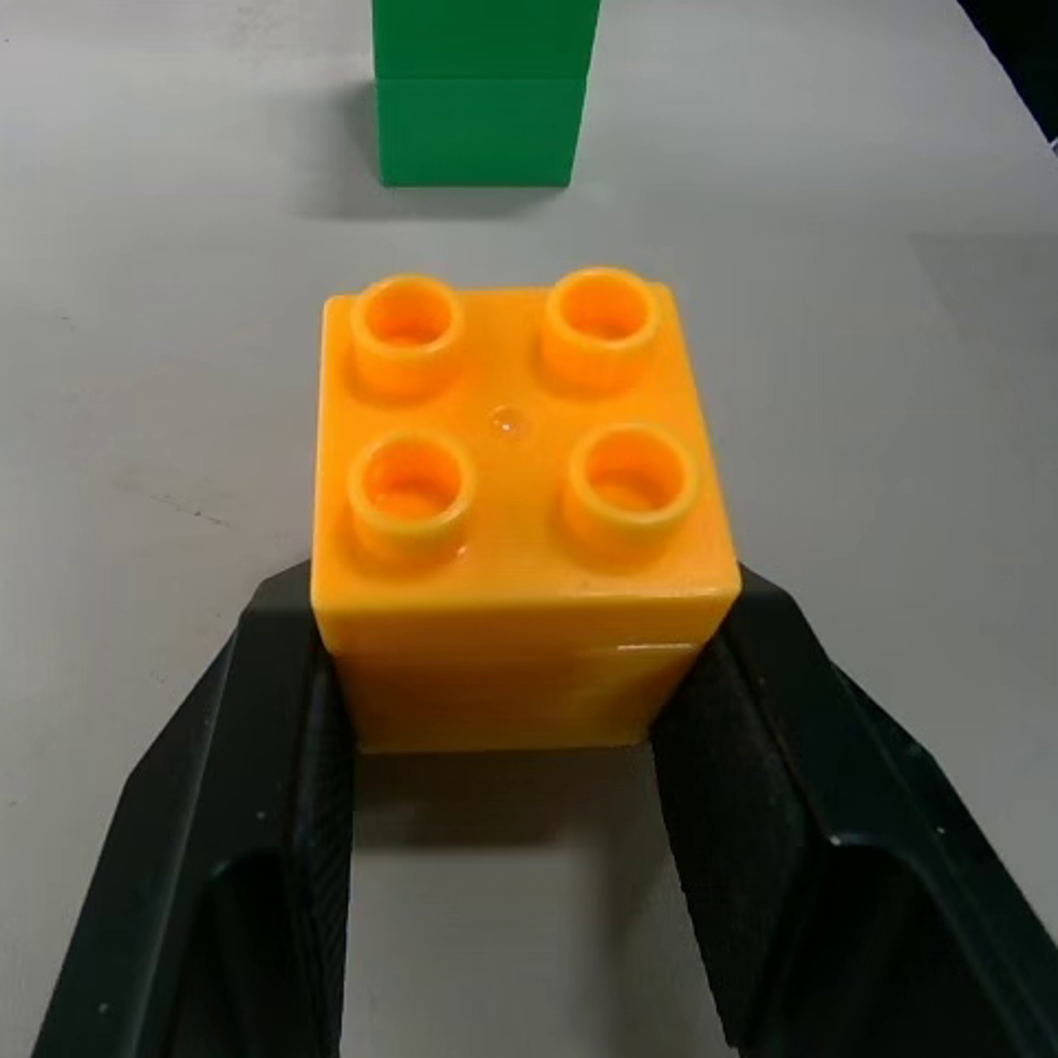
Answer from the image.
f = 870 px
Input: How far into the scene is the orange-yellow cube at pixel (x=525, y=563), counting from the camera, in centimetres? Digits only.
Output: 6.8
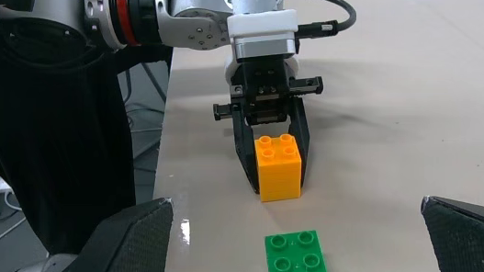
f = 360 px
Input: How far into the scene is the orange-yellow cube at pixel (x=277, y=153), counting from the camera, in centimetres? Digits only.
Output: 25.6
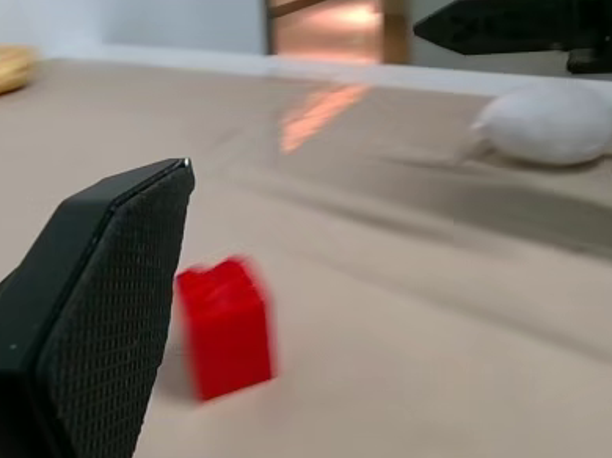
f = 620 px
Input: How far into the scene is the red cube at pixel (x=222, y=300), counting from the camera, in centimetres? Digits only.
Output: 22.2
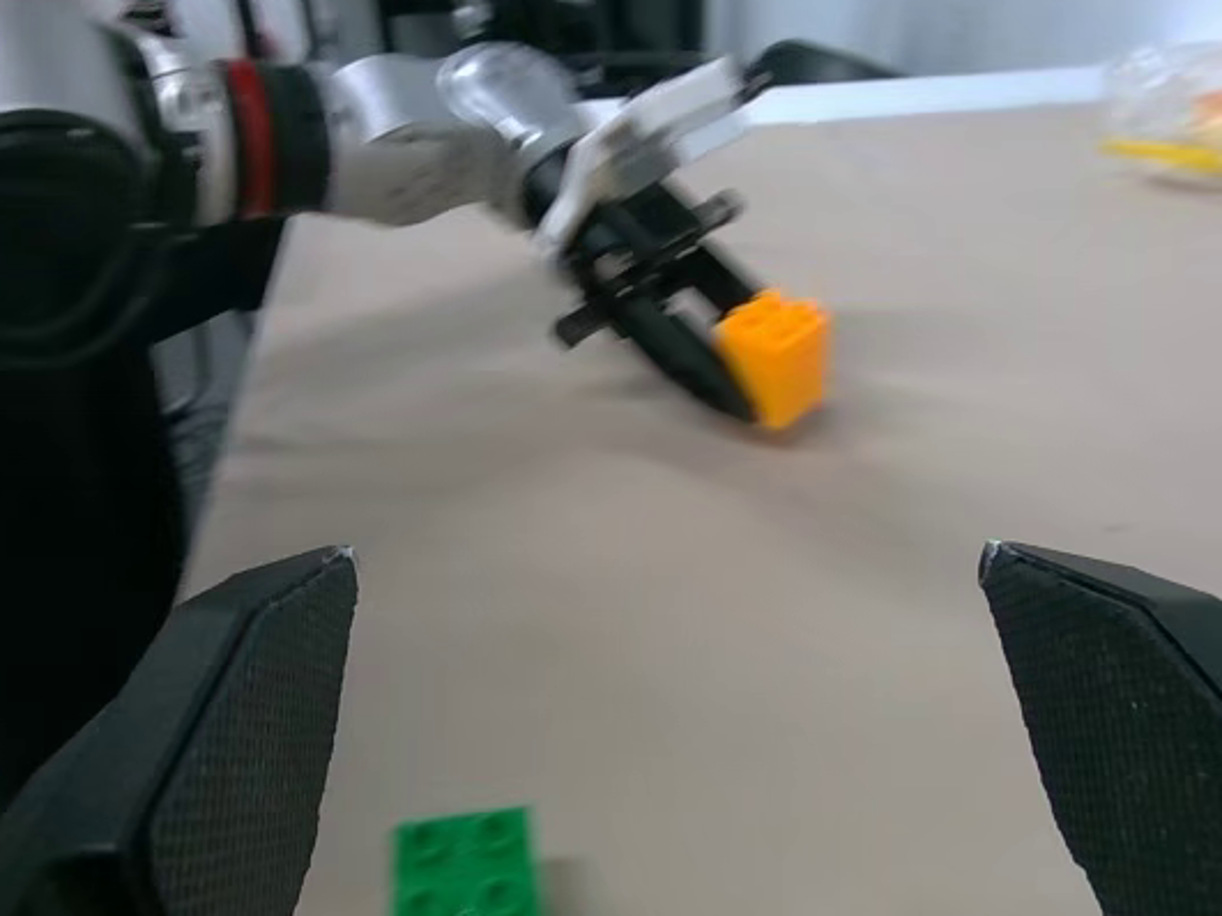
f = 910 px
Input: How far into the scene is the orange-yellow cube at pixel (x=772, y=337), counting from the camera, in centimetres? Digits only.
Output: 34.4
